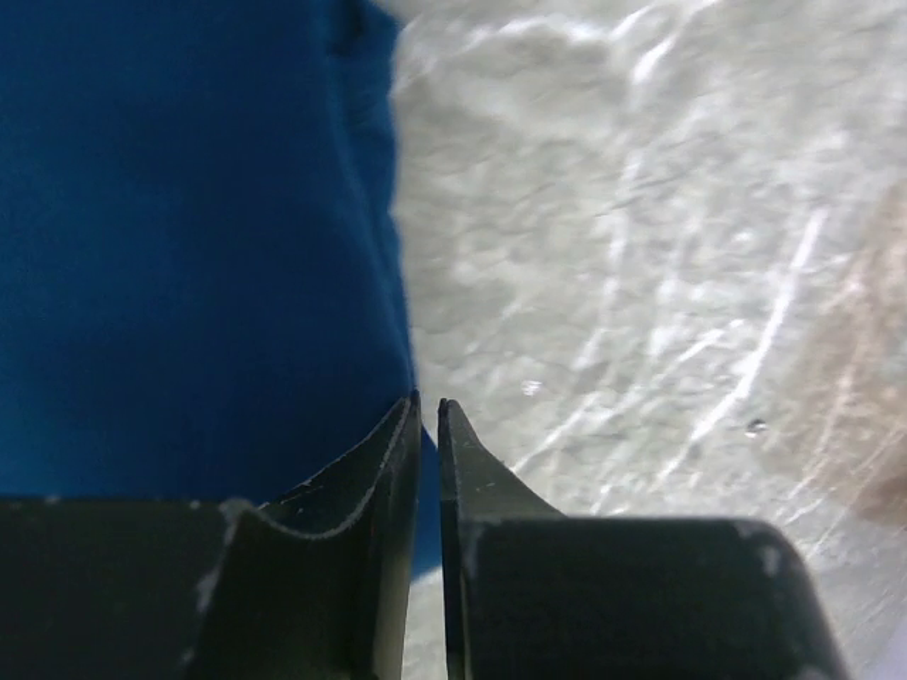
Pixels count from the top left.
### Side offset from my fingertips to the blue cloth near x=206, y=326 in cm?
5.8 centimeters to the left

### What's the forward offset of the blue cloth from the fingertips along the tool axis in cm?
approx. 1.3 centimeters

